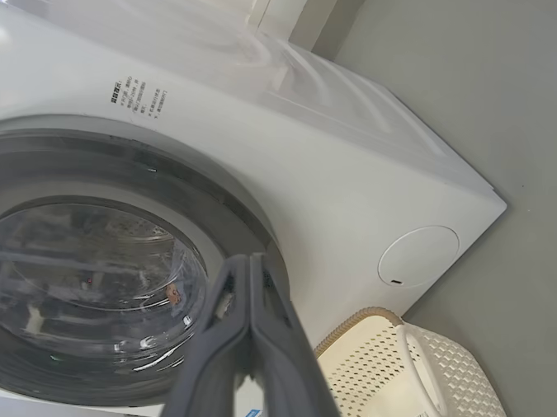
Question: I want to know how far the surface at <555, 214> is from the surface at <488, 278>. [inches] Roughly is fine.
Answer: Around 4 inches

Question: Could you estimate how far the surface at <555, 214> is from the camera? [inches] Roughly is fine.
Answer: Around 18 inches

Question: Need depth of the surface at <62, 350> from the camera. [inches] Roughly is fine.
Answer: Around 21 inches

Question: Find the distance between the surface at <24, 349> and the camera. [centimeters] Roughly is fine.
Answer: Around 51 centimeters

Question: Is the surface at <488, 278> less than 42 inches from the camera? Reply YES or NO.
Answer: YES

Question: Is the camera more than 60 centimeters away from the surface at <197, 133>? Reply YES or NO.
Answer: NO

